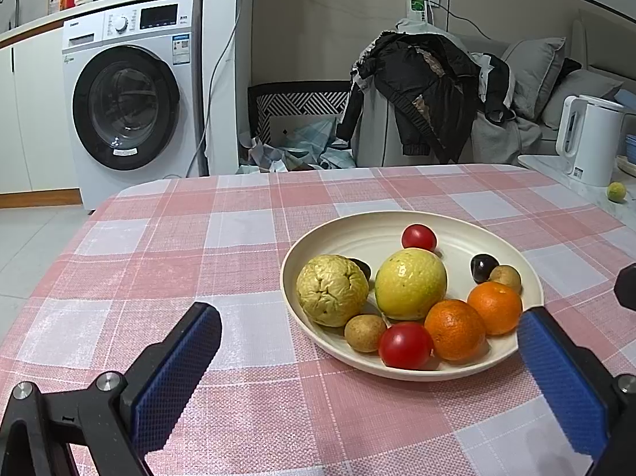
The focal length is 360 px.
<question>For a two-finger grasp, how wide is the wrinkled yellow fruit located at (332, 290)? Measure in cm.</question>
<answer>4.7 centimetres.</answer>
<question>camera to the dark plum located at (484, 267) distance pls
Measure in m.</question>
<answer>0.275 metres.</answer>
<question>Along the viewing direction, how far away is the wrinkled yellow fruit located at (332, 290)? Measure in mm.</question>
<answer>210 millimetres.</answer>
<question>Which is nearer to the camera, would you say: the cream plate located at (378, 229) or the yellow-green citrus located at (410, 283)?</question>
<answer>The yellow-green citrus.</answer>
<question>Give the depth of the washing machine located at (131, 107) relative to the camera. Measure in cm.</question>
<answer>121.9 centimetres.</answer>
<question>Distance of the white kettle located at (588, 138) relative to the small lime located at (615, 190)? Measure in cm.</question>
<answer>16.2 centimetres.</answer>
